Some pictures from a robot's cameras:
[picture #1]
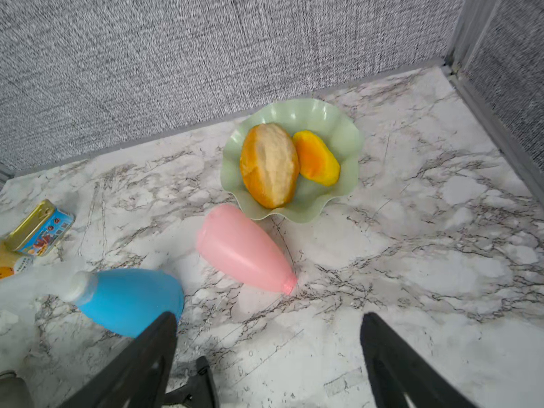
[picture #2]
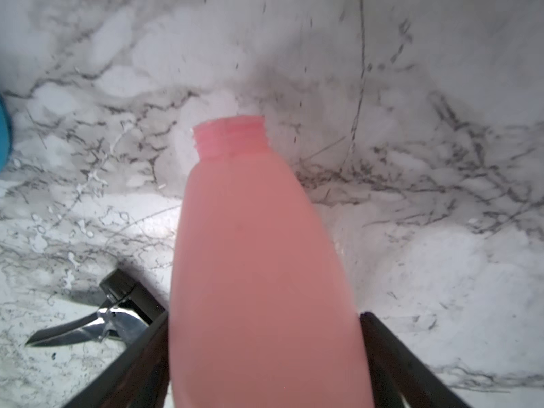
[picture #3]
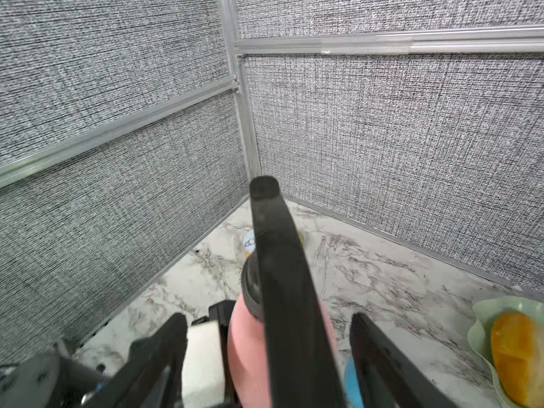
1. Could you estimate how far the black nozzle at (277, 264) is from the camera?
0.07 metres
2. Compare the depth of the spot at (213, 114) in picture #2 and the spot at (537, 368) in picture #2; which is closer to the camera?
The spot at (213, 114) in picture #2
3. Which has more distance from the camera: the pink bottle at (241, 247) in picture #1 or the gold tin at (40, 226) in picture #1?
The gold tin
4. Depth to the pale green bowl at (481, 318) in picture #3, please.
0.46 metres
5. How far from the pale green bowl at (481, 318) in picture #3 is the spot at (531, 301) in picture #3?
0.10 metres
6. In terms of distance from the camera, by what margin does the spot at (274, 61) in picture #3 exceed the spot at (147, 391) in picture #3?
0.56 metres
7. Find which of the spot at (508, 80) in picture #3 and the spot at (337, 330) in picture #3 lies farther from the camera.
The spot at (337, 330) in picture #3
